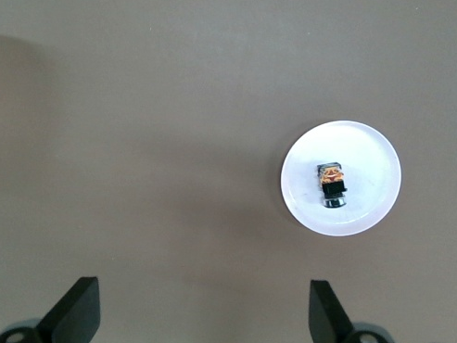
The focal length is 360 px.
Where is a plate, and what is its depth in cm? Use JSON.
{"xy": [351, 145], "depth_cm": 56.0}
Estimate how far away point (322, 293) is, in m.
0.133
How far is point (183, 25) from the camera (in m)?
0.548
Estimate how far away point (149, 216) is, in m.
0.606
